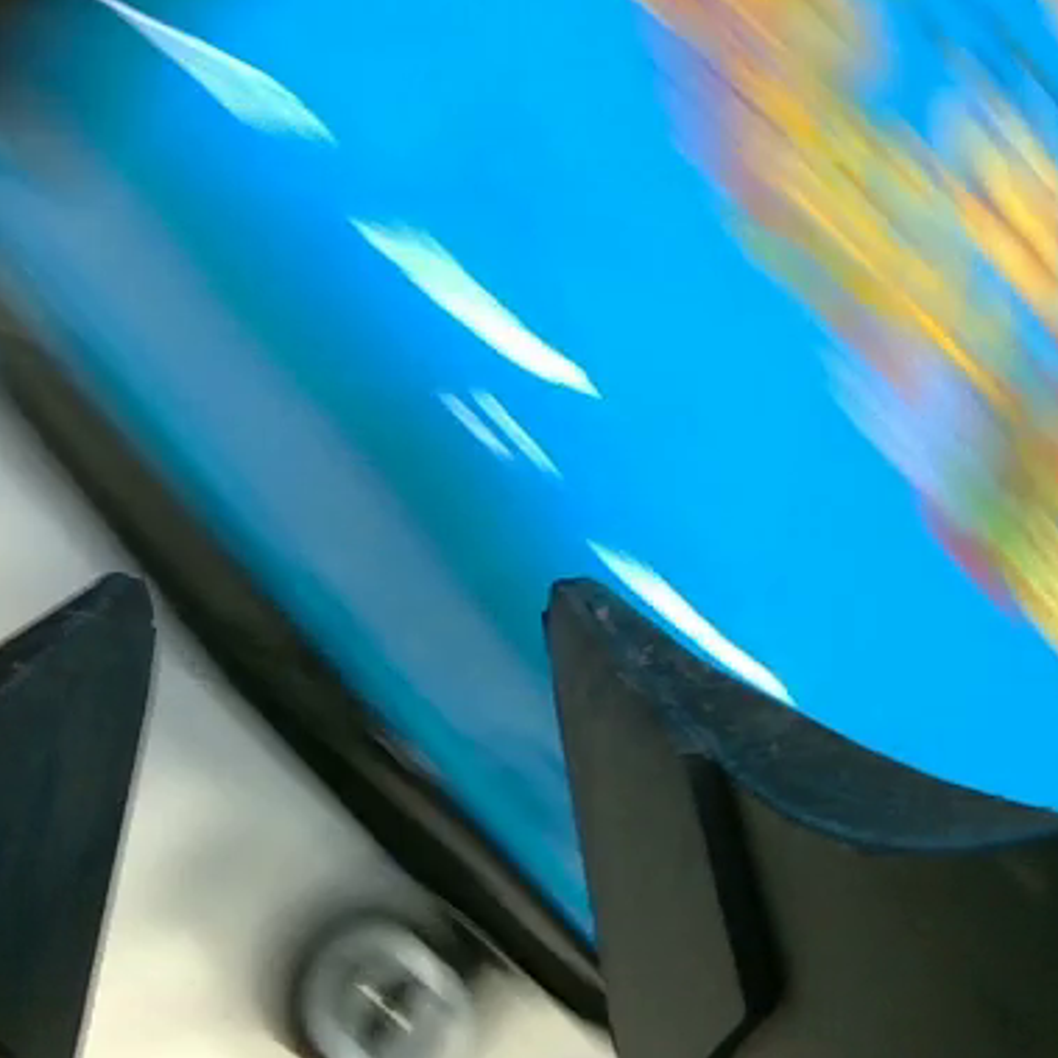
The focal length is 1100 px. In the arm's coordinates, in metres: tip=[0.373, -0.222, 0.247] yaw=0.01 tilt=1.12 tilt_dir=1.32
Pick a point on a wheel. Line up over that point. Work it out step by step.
Wheel: pixel (381, 1017)
Spot straight below the gripper: (41, 633)
Error right in the picture: about 0.127 m
Error up in the picture: about -0.138 m
Picture right, in the arm's axes = (cos(yaw), sin(yaw)) = (cos(0.01), sin(0.01)) = (1.000, 0.010)
Picture up, in the arm's axes = (-sin(yaw), cos(yaw)) = (-0.010, 1.000)
Move = error right * picture right + error up * picture up = 0.127 * (1.000, 0.010) + (-0.138) * (-0.010, 1.000) = (0.128, -0.137) m
Target = tip + move = (0.373, -0.222) + (0.128, -0.137) = (0.501, -0.359) m
Distance to move = sqrt(0.128^2 + (-0.137)^2) = 0.187 m
Lined up before moving (within 0.02 m)? 0.187 >= 0.02, so no
